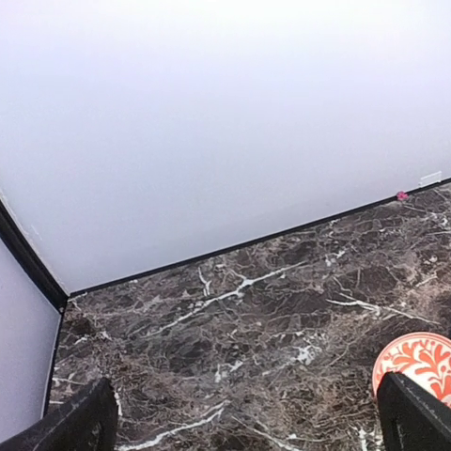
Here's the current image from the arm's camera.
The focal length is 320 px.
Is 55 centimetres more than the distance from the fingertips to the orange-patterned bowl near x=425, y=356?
Yes
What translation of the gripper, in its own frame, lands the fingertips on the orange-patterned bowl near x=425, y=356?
Right: 21.2 centimetres, down: 17.9 centimetres, forward: 16.4 centimetres
